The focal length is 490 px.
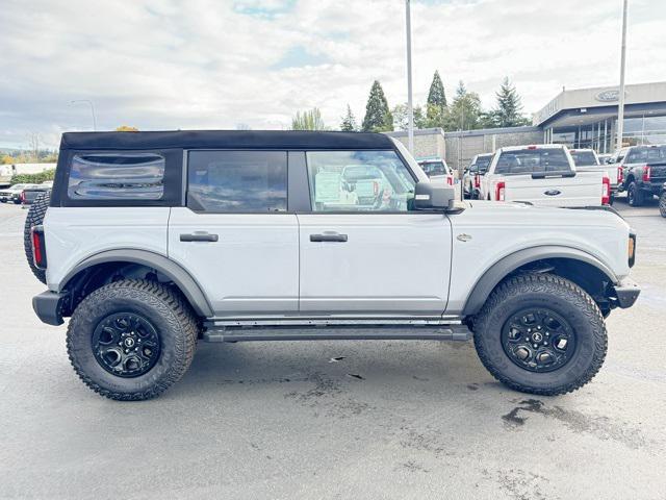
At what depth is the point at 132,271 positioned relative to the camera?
12.9 feet

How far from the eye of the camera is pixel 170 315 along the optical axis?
11.7 ft

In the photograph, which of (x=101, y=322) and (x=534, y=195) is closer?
(x=101, y=322)

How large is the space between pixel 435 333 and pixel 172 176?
2.26 meters

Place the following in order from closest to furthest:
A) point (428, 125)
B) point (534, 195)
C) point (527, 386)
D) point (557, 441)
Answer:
point (557, 441) < point (527, 386) < point (534, 195) < point (428, 125)

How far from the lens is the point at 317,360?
14.6 ft

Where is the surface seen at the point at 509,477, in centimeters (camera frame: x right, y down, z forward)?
(97, 125, 268)

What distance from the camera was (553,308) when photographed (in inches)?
138

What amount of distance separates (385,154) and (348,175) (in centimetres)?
32

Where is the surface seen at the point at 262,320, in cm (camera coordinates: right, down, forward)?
(-54, 54, 372)

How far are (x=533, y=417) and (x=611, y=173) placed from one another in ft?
44.8

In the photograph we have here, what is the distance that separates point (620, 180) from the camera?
48.6 feet

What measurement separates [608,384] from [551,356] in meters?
0.62

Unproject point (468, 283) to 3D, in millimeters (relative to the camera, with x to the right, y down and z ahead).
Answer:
(992, 247, 3564)

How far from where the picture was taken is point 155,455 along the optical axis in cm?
296

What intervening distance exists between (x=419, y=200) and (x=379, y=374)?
1565 mm

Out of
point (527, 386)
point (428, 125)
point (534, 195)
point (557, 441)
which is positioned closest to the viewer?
point (557, 441)

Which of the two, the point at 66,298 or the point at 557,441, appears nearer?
the point at 557,441

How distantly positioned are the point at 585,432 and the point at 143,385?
3075mm

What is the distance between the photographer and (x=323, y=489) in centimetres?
262

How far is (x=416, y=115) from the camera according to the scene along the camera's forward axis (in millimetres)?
78188

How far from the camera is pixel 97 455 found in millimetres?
2977

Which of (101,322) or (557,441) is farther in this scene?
(101,322)
